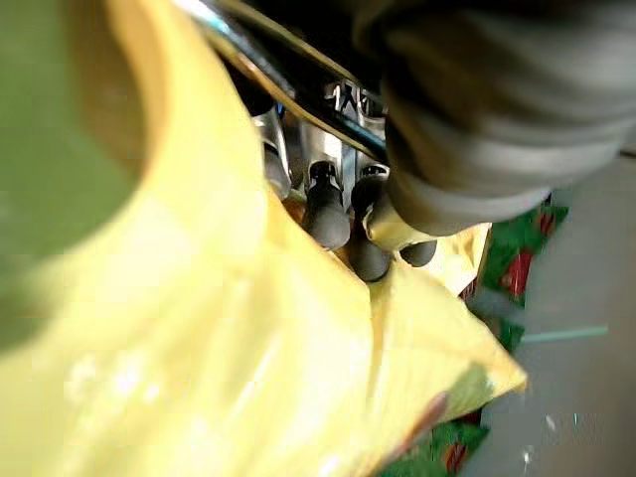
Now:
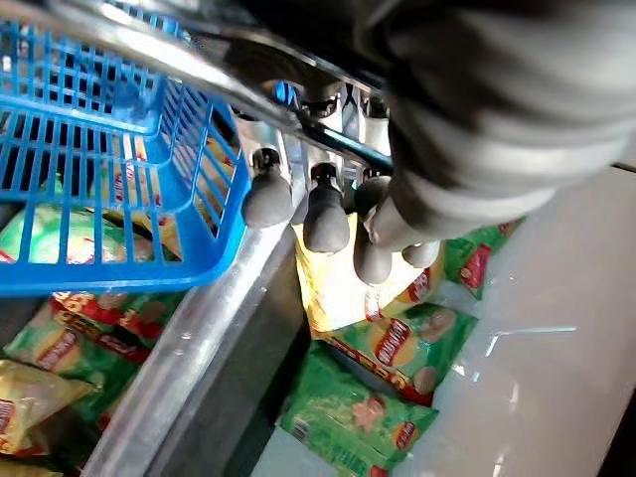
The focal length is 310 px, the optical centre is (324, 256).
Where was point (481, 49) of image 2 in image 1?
on the gripper
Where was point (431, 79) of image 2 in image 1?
on the gripper
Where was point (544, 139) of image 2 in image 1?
on the gripper
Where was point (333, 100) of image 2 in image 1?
on the gripper
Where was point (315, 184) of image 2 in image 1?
on the gripper
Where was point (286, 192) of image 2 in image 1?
moved
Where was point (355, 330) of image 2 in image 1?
hidden
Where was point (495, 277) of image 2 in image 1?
[538, 283]
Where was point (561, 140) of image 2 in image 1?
on the gripper
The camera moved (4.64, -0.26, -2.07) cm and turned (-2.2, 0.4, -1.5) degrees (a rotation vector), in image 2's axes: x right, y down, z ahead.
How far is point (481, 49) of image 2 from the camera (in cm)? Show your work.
Match in image 1: it moves with the camera, so can't triangulate
Estimated depth ~ 4.5 cm
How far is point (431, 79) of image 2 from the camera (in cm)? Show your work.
Match in image 1: it moves with the camera, so can't triangulate
Estimated depth ~ 5.4 cm
